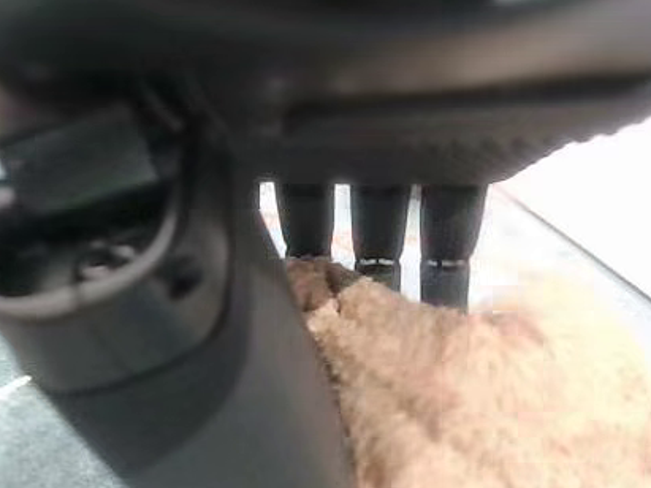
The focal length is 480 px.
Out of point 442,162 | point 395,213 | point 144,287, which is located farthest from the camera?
point 395,213

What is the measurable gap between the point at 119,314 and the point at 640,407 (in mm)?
141

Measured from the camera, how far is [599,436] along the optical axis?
0.119 meters

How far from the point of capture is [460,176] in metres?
0.082

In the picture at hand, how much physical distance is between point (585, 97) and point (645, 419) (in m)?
0.112

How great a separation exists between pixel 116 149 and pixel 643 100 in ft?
0.201

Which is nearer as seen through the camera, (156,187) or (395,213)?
(156,187)

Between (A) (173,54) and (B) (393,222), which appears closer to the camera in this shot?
(A) (173,54)

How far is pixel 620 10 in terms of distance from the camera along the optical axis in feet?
0.163

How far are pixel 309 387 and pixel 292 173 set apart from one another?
0.034 m

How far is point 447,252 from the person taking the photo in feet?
0.444

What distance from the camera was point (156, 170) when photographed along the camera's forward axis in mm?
52

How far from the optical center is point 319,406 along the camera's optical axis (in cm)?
7.8

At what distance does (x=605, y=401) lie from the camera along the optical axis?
0.408 feet

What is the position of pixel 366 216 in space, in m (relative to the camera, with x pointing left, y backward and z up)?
(-0.011, -0.133, 0.008)

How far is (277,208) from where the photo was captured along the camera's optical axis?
0.136 m

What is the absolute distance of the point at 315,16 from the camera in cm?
4.8

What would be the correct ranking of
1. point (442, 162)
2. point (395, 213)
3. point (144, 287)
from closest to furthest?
point (144, 287) → point (442, 162) → point (395, 213)

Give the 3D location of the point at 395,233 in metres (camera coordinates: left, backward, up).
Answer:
(-0.020, -0.136, 0.003)

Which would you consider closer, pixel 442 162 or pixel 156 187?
pixel 156 187

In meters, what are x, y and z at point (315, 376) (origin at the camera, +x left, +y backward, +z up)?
(0.002, -0.078, -0.022)
